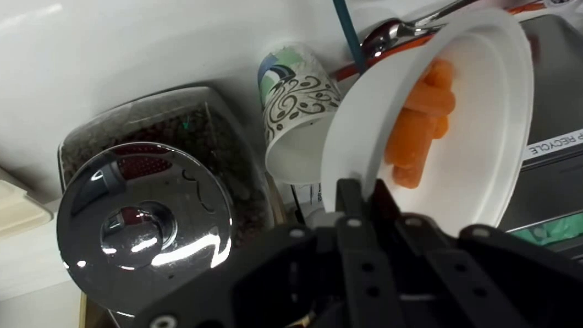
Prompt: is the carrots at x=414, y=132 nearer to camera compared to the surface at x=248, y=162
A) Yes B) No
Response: A

